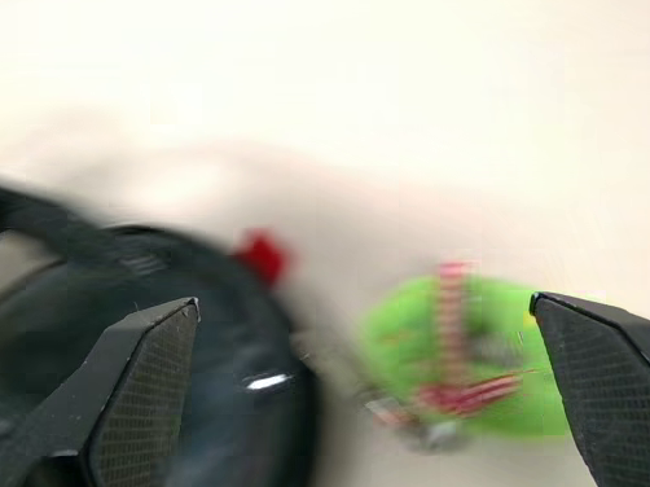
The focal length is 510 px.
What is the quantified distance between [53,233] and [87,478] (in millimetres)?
138

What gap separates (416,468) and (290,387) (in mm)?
48

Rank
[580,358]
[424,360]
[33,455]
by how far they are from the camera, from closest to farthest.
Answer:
[33,455] → [580,358] → [424,360]

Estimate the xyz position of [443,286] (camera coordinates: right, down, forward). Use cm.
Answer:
(4.1, 1.5, 17.8)

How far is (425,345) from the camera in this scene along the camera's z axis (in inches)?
6.76

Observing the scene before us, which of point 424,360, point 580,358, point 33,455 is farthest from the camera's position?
point 424,360

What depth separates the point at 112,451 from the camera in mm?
63

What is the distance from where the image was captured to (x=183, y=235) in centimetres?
21.5

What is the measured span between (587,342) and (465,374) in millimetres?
80

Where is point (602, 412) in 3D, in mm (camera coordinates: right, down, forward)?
(44, 27, 81)

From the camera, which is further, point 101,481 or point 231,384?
point 231,384

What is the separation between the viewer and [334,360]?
19.0 centimetres

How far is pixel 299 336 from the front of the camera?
0.19 metres

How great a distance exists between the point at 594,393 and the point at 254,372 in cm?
11.4

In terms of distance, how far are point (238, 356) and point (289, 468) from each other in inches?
1.62

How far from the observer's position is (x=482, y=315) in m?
0.17

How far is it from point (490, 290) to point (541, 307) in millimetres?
75

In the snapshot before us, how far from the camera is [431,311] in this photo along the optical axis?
17.6 centimetres

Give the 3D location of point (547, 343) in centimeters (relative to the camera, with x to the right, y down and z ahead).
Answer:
(4.4, 2.0, 10.2)

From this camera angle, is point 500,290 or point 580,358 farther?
point 500,290

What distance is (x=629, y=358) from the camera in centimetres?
7.5

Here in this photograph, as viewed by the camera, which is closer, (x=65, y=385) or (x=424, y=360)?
(x=65, y=385)

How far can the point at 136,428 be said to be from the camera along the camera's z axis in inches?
2.76
